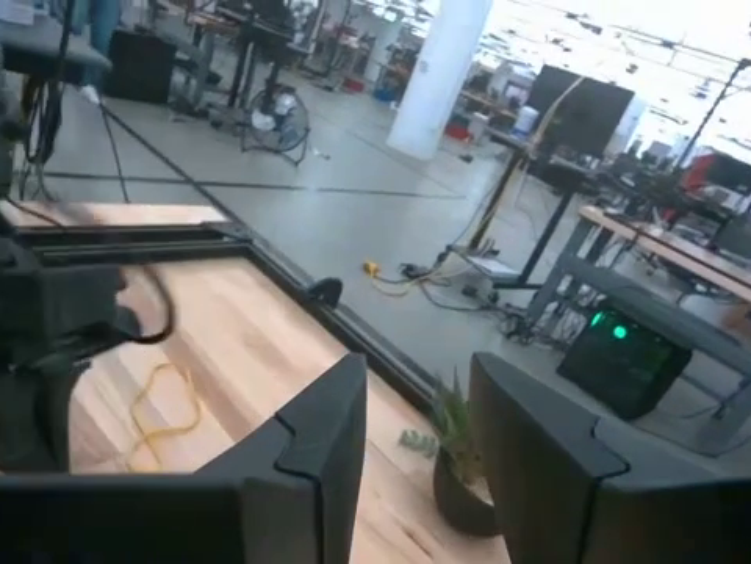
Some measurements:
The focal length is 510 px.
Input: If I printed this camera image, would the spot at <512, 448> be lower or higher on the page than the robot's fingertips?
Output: Lower
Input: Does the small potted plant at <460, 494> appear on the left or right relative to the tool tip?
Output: Right
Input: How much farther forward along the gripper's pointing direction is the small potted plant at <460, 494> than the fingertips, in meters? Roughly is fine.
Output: Approx. 0.26 meters
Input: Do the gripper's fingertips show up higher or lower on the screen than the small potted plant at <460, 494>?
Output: Higher
